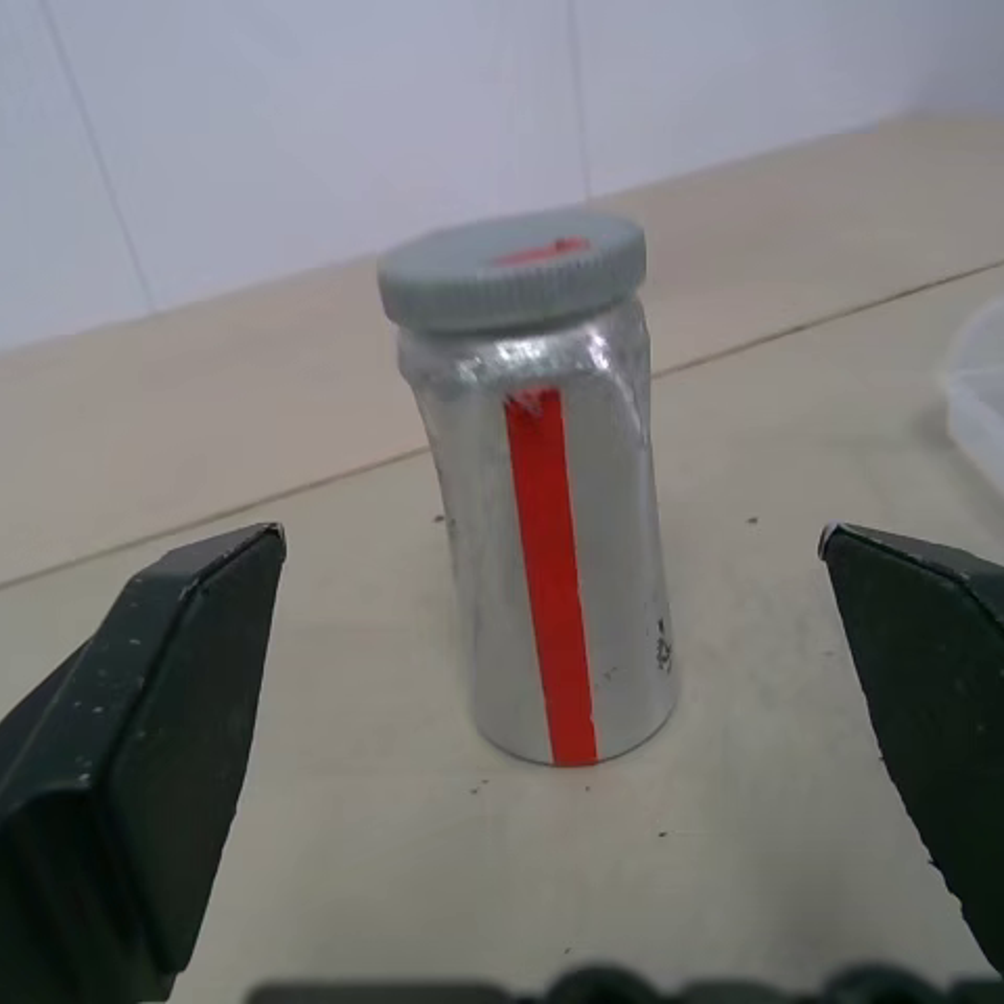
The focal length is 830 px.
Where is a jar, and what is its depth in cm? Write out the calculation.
Location: (546, 555)
Opposite edges: (509, 218), (546, 763)
Span in pixels = √((546 - 509)² + (763 - 218)²) = 546 px
Real span ≈ 11.9 cm
Distance from the camera = focal length · real span / span in pixels = 830 · 11.9 / 546 = 18.1 cm
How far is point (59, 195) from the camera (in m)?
0.601
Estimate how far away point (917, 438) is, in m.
0.276
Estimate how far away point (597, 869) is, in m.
0.159
